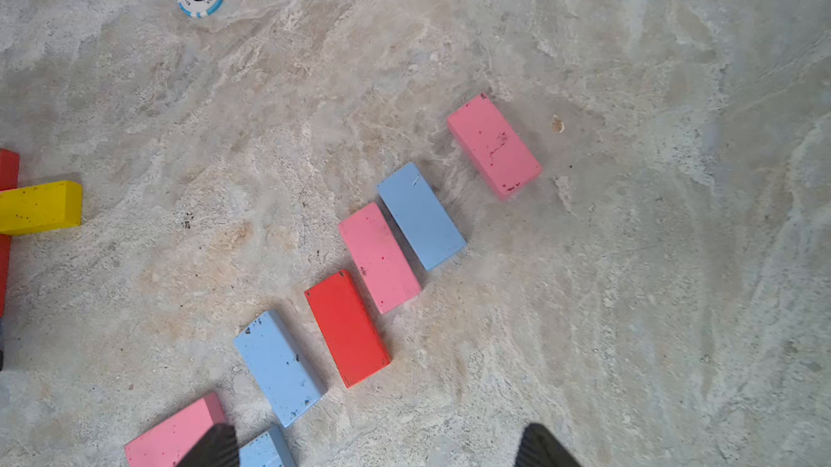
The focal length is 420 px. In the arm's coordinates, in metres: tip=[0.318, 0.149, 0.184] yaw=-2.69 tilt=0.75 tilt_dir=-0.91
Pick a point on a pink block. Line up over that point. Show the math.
Pink block: at (393, 284)
Where the gripper would land: (427, 365)
Error right in the picture ≈ -0.018 m
Error up in the picture ≈ 0.045 m
Picture right, in the arm's axes = (cos(yaw), sin(yaw)) = (cos(-2.69), sin(-2.69)) = (-0.900, -0.436)
Picture up, in the arm's axes = (-sin(yaw), cos(yaw)) = (0.436, -0.900)
Move = error right * picture right + error up * picture up = -0.018 * (-0.900, -0.436) + 0.045 * (0.436, -0.900) = (0.036, -0.033) m
Target = tip + move = (0.318, 0.149) + (0.036, -0.033) = (0.354, 0.116) m
Distance to move = sqrt(0.036^2 + (-0.033)^2) = 0.049 m
Lined up before the move (within 0.02 m)? 0.049 >= 0.02, so no
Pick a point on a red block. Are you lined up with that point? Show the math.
Red block: at (347, 328)
Where the gripper would land: (427, 365)
Error right in the picture ≈ -0.047 m
Error up in the picture ≈ 0.020 m
Picture right, in the arm's axes = (cos(yaw), sin(yaw)) = (cos(-2.69), sin(-2.69)) = (-0.900, -0.436)
Picture up, in the arm's axes = (-sin(yaw), cos(yaw)) = (0.436, -0.900)
Move = error right * picture right + error up * picture up = -0.047 * (-0.900, -0.436) + 0.020 * (0.436, -0.900) = (0.051, 0.002) m
Target = tip + move = (0.318, 0.149) + (0.051, 0.002) = (0.369, 0.151) m
Distance to move = sqrt(0.051^2 + 0.002^2) = 0.051 m
Lined up (within 0.02 m)? 0.051 >= 0.02, so no
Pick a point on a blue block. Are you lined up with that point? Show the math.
Blue block: at (430, 231)
Where the gripper would land: (427, 365)
Error right in the picture ≈ 0.004 m
Error up in the picture ≈ 0.073 m
Picture right, in the arm's axes = (cos(yaw), sin(yaw)) = (cos(-2.69), sin(-2.69)) = (-0.900, -0.436)
Picture up, in the arm's axes = (-sin(yaw), cos(yaw)) = (0.436, -0.900)
Move = error right * picture right + error up * picture up = 0.004 * (-0.900, -0.436) + 0.073 * (0.436, -0.900) = (0.028, -0.067) m
Target = tip + move = (0.318, 0.149) + (0.028, -0.067) = (0.346, 0.082) m
Distance to move = sqrt(0.028^2 + (-0.067)^2) = 0.073 m
Lined up (within 0.02 m)? 0.073 >= 0.02, so no
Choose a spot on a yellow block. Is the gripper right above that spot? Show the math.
Yellow block: at (41, 208)
Where the gripper would land: (427, 365)
Error right in the picture ≈ -0.280 m
Error up in the picture ≈ 0.097 m
Picture right, in the arm's axes = (cos(yaw), sin(yaw)) = (cos(-2.69), sin(-2.69)) = (-0.900, -0.436)
Picture up, in the arm's axes = (-sin(yaw), cos(yaw)) = (0.436, -0.900)
Move = error right * picture right + error up * picture up = -0.280 * (-0.900, -0.436) + 0.097 * (0.436, -0.900) = (0.294, 0.035) m
Target = tip + move = (0.318, 0.149) + (0.294, 0.035) = (0.612, 0.184) m
Distance to move = sqrt(0.294^2 + 0.035^2) = 0.296 m
Lined up (within 0.02 m)? 0.296 >= 0.02, so no
